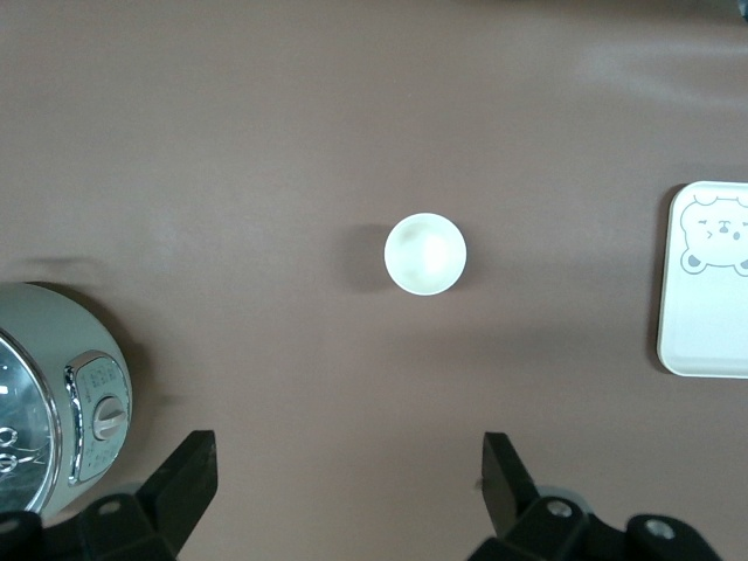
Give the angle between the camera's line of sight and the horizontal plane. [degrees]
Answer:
86°.
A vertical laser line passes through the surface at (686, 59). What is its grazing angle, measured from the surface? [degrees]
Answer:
90°.
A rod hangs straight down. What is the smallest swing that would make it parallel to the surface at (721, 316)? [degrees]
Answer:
89°.
